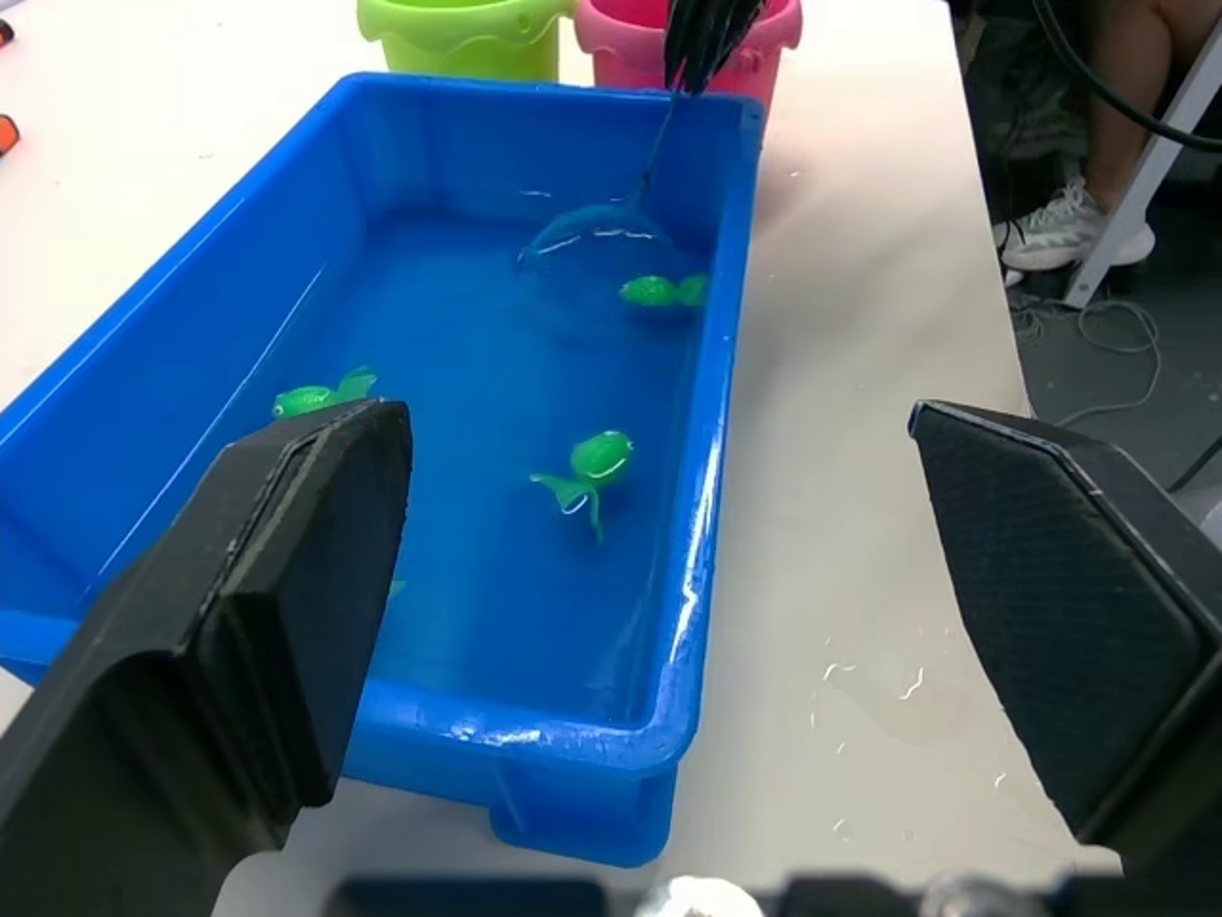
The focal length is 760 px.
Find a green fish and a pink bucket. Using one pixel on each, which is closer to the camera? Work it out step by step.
Green fish: pixel (600, 459), depth ≈ 25.3 cm
Pink bucket: pixel (621, 33), depth ≈ 33.4 cm
Comparison: 25.3 < 33.4
Closer to the camera: green fish
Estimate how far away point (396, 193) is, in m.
0.356
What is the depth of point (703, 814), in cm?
20.5
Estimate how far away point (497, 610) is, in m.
0.232
